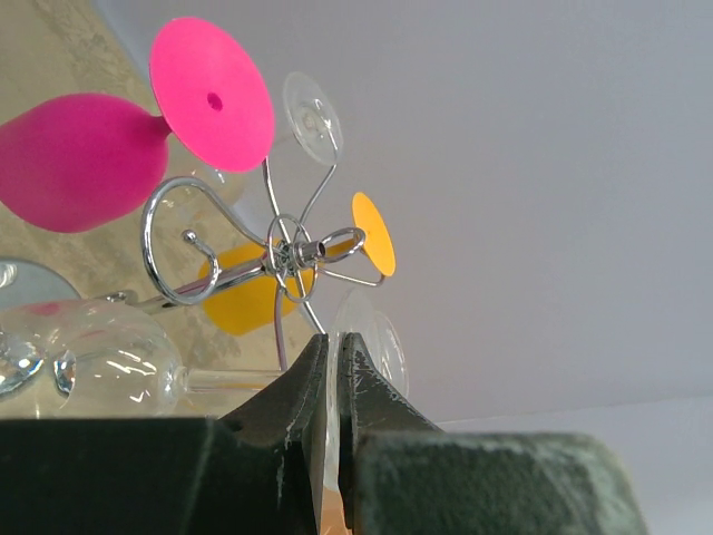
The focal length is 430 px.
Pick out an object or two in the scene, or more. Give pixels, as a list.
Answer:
- clear wine glass [377, 334]

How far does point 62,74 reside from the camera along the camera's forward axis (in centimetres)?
50.9

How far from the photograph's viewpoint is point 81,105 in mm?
230

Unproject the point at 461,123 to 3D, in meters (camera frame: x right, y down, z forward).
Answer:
(0.143, -0.212, 0.619)

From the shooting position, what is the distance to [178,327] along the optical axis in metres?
0.582

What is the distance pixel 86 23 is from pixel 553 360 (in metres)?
0.957

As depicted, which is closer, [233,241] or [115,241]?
[115,241]

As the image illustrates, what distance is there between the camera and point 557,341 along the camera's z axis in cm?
84.4

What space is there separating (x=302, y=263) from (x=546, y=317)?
67.5 centimetres

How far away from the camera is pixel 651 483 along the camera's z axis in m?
0.794

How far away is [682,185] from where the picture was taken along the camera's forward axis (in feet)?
2.022

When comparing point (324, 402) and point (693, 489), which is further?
point (693, 489)

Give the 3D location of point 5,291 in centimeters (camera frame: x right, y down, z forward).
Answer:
(-32.3, 1.8, 38.7)

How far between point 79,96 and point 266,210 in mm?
534

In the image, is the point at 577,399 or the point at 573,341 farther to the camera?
the point at 577,399

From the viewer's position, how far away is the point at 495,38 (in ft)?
1.791

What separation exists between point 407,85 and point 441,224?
0.232m

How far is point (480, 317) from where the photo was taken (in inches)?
33.04
